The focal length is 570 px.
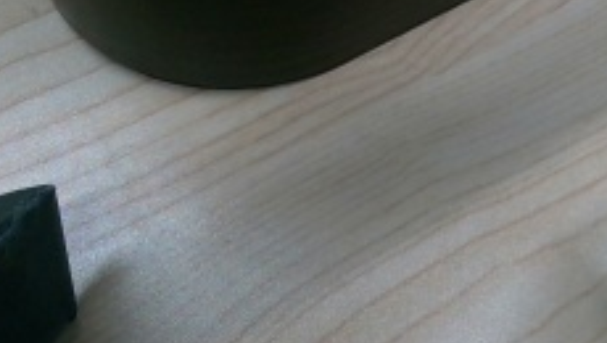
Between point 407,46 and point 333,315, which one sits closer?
point 333,315

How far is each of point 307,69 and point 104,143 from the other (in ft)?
0.134

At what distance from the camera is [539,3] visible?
12.5cm

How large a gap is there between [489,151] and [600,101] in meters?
0.026

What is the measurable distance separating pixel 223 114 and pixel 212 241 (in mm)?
26

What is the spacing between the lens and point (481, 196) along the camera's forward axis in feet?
0.340

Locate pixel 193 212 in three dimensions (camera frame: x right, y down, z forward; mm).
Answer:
(-19, 7, 102)

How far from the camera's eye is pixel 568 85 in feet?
0.378

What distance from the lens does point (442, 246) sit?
99 mm

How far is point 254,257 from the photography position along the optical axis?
0.323 ft

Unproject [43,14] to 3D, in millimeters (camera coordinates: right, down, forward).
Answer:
(-54, -32, 123)

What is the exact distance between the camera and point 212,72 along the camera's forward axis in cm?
10.9

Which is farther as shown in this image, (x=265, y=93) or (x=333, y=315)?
(x=265, y=93)

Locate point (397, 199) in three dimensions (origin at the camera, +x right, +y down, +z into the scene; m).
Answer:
(0.017, 0.005, 0.104)

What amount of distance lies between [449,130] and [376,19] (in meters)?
0.025

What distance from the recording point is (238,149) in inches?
4.26

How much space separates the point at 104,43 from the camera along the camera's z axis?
4.40 inches

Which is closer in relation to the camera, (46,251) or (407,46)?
(46,251)

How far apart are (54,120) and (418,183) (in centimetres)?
7.0

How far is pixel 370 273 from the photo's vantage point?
9.7 centimetres
